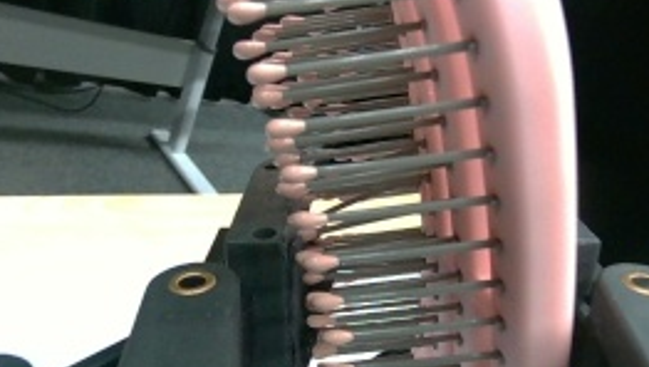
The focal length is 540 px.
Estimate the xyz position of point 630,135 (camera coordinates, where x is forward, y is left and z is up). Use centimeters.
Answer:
(106.6, -62.1, 9.8)

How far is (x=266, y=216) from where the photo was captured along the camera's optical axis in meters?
0.09

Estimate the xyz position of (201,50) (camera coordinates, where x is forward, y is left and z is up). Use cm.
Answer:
(167.7, 36.9, 39.8)

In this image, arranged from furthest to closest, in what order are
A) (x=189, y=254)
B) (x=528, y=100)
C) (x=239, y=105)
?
(x=239, y=105)
(x=189, y=254)
(x=528, y=100)

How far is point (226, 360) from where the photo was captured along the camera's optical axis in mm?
62

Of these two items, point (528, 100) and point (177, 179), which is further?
point (177, 179)

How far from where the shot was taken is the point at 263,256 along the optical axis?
8.3 cm

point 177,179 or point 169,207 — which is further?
point 177,179

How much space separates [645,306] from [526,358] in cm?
1.7

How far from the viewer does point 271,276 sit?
84 millimetres

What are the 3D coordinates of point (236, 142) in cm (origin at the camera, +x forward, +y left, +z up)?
(213.9, 34.1, 15.6)

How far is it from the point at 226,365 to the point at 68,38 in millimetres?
1668

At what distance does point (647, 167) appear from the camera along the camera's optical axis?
1039mm

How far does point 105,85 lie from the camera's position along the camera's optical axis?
210.8 centimetres

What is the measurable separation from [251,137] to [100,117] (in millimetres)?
583

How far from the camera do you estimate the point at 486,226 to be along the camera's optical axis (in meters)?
0.08

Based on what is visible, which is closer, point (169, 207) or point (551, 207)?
point (551, 207)

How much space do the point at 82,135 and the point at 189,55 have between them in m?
0.42

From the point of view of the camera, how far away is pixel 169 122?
81.60 inches

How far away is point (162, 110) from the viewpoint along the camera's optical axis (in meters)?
2.14

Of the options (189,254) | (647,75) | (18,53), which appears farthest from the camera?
(18,53)

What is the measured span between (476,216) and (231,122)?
2.27 m

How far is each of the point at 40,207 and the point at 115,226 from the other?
43mm
